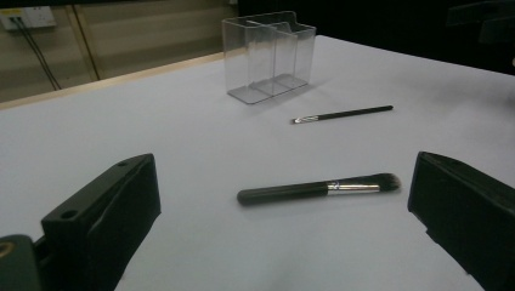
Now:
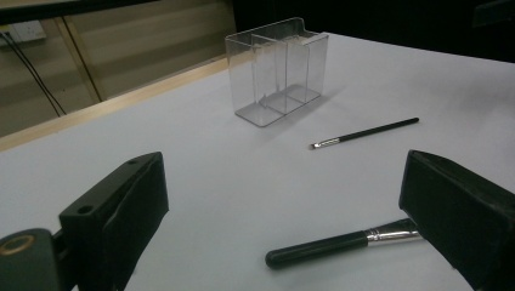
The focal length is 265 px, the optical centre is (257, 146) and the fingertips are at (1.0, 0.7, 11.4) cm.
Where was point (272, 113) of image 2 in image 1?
[261, 94]
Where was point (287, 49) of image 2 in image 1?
[279, 38]
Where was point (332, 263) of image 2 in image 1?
[294, 205]
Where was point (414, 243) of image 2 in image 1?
[369, 195]
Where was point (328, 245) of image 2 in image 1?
[292, 190]
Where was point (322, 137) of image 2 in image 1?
[303, 115]
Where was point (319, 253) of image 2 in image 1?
[283, 196]
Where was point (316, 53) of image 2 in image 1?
[304, 45]
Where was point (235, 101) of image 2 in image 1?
[227, 82]
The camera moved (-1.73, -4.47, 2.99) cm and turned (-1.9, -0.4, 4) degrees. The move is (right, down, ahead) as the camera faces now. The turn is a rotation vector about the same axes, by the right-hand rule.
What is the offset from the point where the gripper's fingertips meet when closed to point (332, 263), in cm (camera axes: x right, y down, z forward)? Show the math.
Match in image 1: (294, 205)
Lens distortion: small
Corrected for the turn = (294, 205) rotated by (1.9, 0.4, -4) degrees = (299, 193)
Parallax in y = 193 - 263 = -70 px
Pixels from centre = 193 - 146 = 47 px
Depth = (focal length * move down - pixels from centre * move ahead) / parallax = (265 * (-4.47) - 47 * 2.99) / (-70) = (-1184.55 - 140.53) / (-70) = -1325.08 / (-70) = 18.9 cm
Right of the camera ~ 5.3 cm
Down from the camera ~ 8.5 cm
Offset = (right, down, depth) - fingertips = (5.3, 8.5, 18.9) - (1.0, 0.7, 11.4) = (4.3, 7.8, 7.5) cm
If I closed now, would that point be between the fingertips? no
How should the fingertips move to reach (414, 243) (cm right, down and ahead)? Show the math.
Match in image 1: (369, 195)
Lens distortion: small
Corrected for the turn = (369, 195) rotated by (1.9, 0.4, -4) degrees = (373, 178)
Parallax in y = 178 - 243 = -65 px
Pixels from centre = 178 - 146 = 32 px
Depth = (focal length * move down - pixels from centre * move ahead) / parallax = (265 * (-4.47) - 32 * 2.99) / (-65) = (-1184.55 - 95.68) / (-65) = -1280.23 / (-65) = 19.7 cm
Right of the camera ~ 11.8 cm
Down from the camera ~ 7.3 cm
Offset = (right, down, depth) - fingertips = (11.8, 7.3, 19.7) - (1.0, 0.7, 11.4) = (10.8, 6.6, 8.3) cm
If I closed now, would that point be between the fingertips? no
